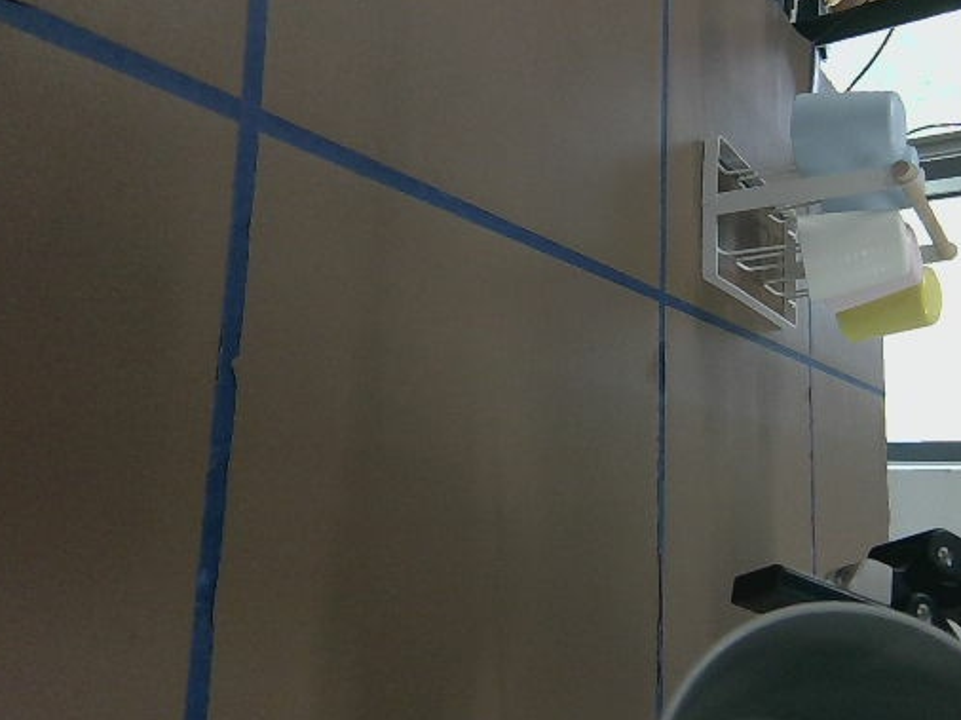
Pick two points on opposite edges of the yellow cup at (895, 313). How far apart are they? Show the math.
True span ≈ 9.5 cm
Endpoints: (849, 337), (940, 290)
Apparent span = √((940 - 849)² + (337 - 290)²) = 102 px
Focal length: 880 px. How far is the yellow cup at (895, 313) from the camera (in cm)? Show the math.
Depth = focal length · true span / apparent span = 880 · 9.5 / 102 = 82.0 cm
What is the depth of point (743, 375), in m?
0.84
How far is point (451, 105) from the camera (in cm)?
47.7
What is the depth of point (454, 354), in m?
0.47
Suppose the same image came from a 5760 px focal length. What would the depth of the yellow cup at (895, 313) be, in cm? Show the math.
Depth = focal length · true span / apparent span = 5760 · 9.5 / 102 = 536.5 cm
